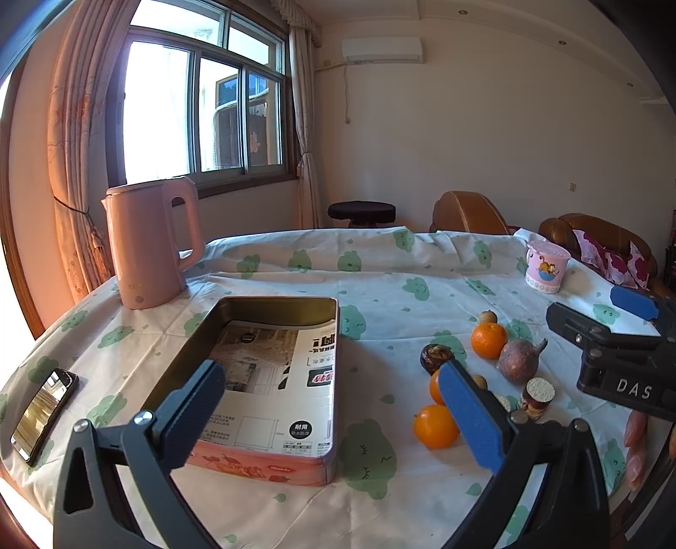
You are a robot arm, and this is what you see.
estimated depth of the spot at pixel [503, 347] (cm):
23.5
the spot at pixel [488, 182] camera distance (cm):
204.3
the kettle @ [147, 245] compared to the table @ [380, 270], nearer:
kettle
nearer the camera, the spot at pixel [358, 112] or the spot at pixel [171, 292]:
spot at pixel [171, 292]
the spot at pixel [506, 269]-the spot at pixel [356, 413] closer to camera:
spot at pixel [356, 413]
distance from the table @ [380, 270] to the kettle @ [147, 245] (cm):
41.6
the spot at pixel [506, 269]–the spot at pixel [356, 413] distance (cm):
46.2
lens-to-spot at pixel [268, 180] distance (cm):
189.0
